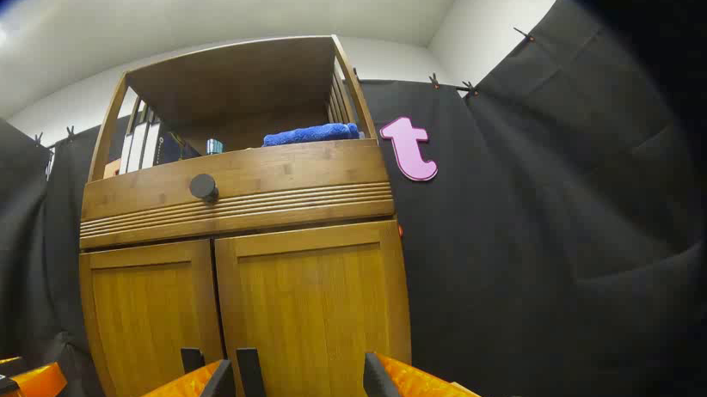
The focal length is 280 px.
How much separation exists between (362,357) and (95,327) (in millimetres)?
470

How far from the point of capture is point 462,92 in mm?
1249

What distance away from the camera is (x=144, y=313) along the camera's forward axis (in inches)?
12.12

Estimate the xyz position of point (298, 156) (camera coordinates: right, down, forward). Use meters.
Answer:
(-0.088, -0.080, 0.451)

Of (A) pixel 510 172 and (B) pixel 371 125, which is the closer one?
(B) pixel 371 125

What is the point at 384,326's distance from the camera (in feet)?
1.222

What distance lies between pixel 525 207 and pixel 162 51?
220.6cm

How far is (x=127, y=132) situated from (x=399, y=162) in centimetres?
87.4

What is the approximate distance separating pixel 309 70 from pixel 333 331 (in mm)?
742

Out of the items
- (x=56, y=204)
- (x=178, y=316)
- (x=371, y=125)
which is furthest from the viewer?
(x=56, y=204)

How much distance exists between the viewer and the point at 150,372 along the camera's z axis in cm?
27.1

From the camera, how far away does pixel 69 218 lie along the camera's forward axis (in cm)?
64.4

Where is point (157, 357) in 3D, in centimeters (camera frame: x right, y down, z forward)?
(-30.5, 28.6, 28.6)

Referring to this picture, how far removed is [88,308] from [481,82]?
1.660 metres

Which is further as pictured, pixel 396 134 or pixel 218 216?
pixel 396 134

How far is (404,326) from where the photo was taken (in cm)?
37.7

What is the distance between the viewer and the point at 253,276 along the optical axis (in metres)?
0.366

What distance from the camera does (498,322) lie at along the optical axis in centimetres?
85.9

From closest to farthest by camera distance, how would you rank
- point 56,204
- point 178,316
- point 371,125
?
point 178,316
point 371,125
point 56,204

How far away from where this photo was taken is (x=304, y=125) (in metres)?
0.885

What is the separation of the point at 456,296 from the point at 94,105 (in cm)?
210.7

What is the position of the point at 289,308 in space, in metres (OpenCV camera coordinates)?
(-0.088, 0.179, 0.359)

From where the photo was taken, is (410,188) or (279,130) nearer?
(279,130)
